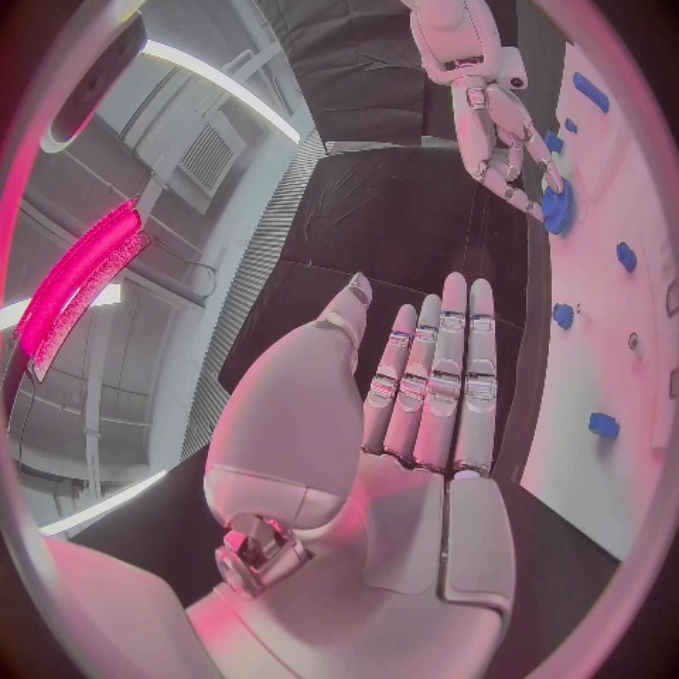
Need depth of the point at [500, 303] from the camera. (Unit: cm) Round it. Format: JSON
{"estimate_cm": 55}
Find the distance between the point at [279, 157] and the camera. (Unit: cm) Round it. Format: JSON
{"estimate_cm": 154}
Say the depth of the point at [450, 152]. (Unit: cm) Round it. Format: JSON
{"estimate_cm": 79}
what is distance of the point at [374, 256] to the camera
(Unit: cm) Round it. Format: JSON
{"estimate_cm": 83}
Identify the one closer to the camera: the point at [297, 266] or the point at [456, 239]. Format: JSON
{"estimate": "point at [456, 239]"}
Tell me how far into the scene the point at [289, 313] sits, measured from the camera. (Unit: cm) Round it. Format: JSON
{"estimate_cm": 95}
